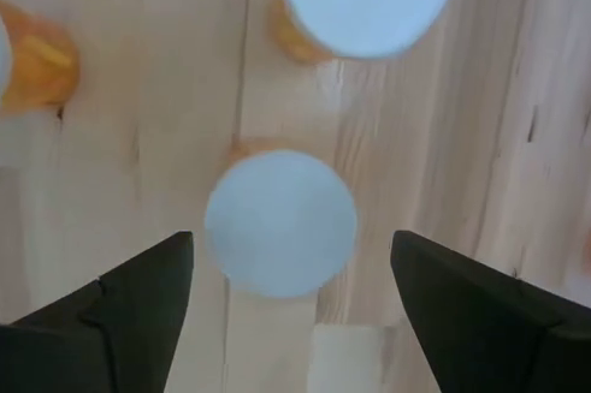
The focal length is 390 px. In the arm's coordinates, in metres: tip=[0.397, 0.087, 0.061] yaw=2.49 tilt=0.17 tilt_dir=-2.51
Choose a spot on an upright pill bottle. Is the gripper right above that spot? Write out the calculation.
Upright pill bottle: at (281, 221)
Where the gripper would land: (291, 237)
Offset right in the picture ~ -0.004 m
Offset up in the picture ~ 0.005 m
Picture right, in the arm's axes = (cos(yaw), sin(yaw)) = (cos(2.49), sin(2.49)) = (-0.795, 0.606)
Picture up, in the arm's axes = (-sin(yaw), cos(yaw)) = (-0.606, -0.795)
Move = offset right * picture right + offset up * picture up = -0.004 * (-0.795, 0.606) + 0.005 * (-0.606, -0.795) = (0.000, -0.006) m
New position = tip + move = (0.397, 0.087) + (0.000, -0.006) = (0.397, 0.081) m
Distance to move = sqrt(0.000**2 + (-0.006)**2) = 0.006 m
Lined up (within 0.02 m)? 0.006 < 0.02, so yes
